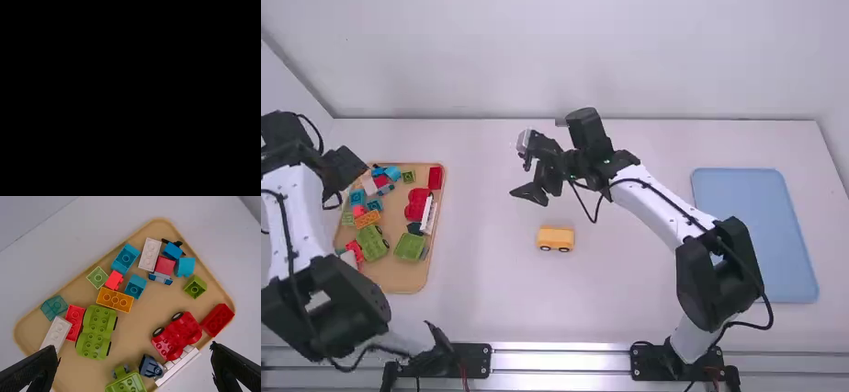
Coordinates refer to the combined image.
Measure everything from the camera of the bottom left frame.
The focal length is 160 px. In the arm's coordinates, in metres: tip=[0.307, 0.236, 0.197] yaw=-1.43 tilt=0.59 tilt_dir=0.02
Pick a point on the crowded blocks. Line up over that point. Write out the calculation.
Crowded blocks: pixel (115, 300)
Going straight down, the gripper lands at: (124, 327)
Error right in the image ≈ -0.019 m
Error up in the image ≈ 0.051 m
Image right, in the arm's axes = (cos(yaw), sin(yaw)) = (cos(-1.43), sin(-1.43)) = (0.140, -0.990)
Image up, in the arm's axes = (-sin(yaw), cos(yaw)) = (0.990, 0.140)
Move = error right × image right + error up × image up = -0.019 × (0.140, -0.990) + 0.051 × (0.990, 0.140) = (0.048, 0.026) m
Target = tip + move = (0.307, 0.236) + (0.048, 0.026) = (0.355, 0.262) m
Length of the move = √(0.048² + 0.026²) = 0.055 m
Lined up before the move (within 0.02 m)? 0.055 ≥ 0.02, so no
